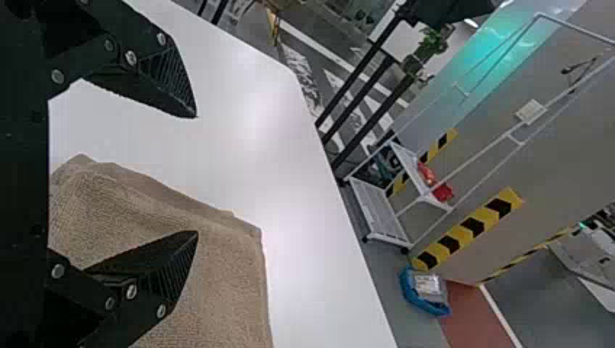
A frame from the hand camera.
Input: Estimate depth: the spot at pixel x=61, y=147. Roughly is fine.
Output: 0.3 metres
Input: Estimate depth: the spot at pixel x=151, y=147. Roughly is fine.
Output: 0.4 metres
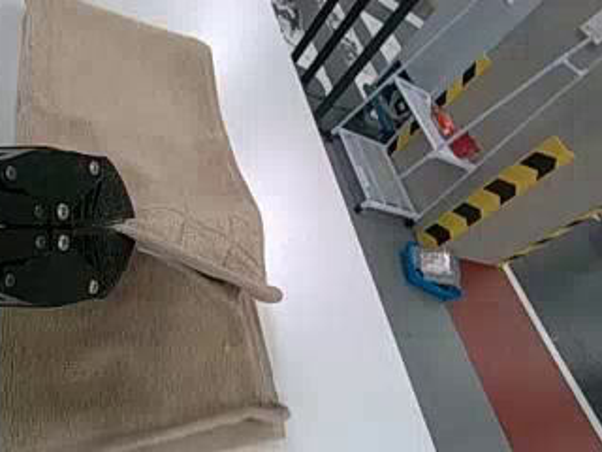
Input: Estimate depth: the spot at pixel x=520, y=230. Roughly is fine.
Output: 2.3 metres
Input: Estimate depth: the spot at pixel x=140, y=123. Roughly is fine.
Output: 0.3 metres
